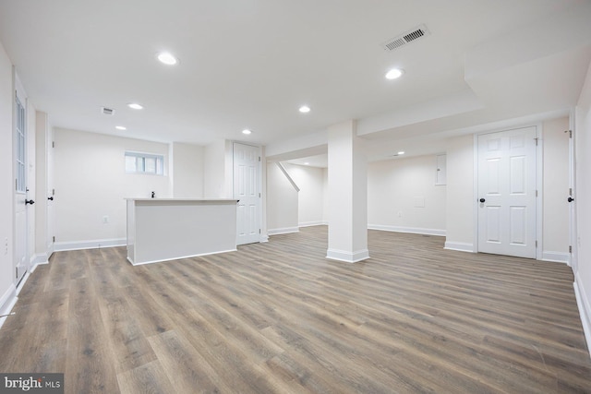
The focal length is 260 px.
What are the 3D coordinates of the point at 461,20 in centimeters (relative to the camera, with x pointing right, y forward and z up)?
(121, 189, 129)

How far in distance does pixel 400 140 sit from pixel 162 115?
4.60 meters

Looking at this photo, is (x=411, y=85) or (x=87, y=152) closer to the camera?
(x=411, y=85)

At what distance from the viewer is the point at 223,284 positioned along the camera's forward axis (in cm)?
300

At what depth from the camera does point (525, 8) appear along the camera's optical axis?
176 cm

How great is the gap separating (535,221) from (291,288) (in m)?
4.31

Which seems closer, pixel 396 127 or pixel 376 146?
pixel 396 127

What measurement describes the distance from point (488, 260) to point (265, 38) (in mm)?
4597

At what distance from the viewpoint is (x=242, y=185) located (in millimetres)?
5883

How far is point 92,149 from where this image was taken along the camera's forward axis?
17.3 ft

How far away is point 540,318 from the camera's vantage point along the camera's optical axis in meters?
2.12

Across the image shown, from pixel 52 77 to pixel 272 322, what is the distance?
11.3ft

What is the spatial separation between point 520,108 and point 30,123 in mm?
6247

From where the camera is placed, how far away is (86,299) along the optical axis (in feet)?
8.28

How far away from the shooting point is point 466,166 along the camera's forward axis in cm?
501

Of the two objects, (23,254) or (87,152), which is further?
(87,152)

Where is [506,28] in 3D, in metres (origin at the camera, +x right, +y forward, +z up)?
(1.61, 1.96, 1.29)

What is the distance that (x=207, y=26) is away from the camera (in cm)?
196

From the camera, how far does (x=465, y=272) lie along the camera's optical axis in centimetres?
347

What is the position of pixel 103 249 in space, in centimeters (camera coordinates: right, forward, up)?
(-378, 509, -104)

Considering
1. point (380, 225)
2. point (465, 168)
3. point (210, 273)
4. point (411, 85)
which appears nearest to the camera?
point (411, 85)

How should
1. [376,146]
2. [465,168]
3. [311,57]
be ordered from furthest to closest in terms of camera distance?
[376,146] > [465,168] > [311,57]

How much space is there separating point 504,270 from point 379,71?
3216mm
